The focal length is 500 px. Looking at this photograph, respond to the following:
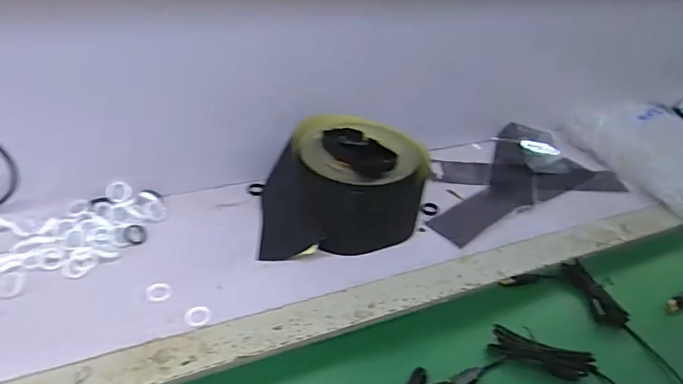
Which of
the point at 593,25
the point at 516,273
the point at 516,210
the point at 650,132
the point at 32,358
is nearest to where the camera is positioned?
the point at 32,358

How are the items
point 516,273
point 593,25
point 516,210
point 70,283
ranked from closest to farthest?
1. point 70,283
2. point 516,273
3. point 516,210
4. point 593,25

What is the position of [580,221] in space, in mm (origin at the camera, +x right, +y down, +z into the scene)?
(359, 44, 753)

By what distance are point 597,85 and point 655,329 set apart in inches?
18.59

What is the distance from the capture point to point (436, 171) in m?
0.820

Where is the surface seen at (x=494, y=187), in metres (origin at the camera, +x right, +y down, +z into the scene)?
(0.242, -0.007, 0.794)

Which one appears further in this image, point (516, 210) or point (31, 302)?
point (516, 210)

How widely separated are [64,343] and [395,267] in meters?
0.373

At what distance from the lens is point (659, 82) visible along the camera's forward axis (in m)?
0.954

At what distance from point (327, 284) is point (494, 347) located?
0.648 ft

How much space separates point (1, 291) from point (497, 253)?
0.576m

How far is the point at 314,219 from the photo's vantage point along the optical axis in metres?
0.597

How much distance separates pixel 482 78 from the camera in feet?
4.125

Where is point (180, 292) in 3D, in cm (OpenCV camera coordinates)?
(-17.7, 11.0, 55.0)

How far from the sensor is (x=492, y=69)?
123.6 cm

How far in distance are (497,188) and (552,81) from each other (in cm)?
44.8

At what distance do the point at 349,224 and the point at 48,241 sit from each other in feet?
1.158

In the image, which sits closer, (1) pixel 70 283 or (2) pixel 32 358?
(2) pixel 32 358

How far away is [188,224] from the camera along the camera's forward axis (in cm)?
64.5

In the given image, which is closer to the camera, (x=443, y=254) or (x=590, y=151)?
(x=443, y=254)

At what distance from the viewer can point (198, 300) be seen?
1.781 feet

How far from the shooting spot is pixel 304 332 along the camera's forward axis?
0.525 metres

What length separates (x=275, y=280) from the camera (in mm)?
579
